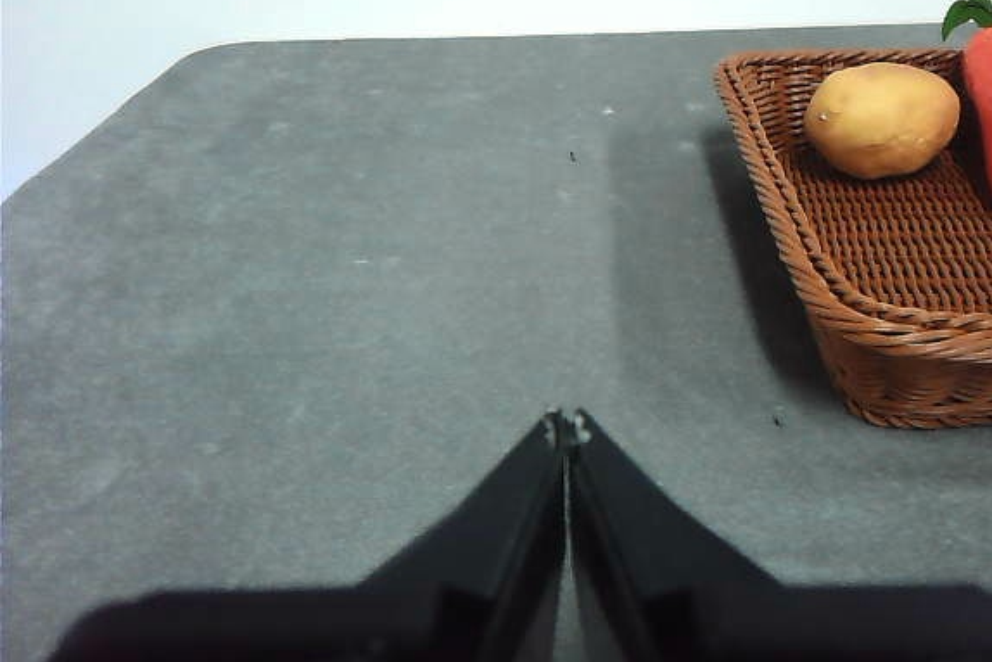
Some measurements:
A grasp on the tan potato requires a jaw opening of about 8.0 cm.
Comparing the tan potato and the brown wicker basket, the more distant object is the tan potato.
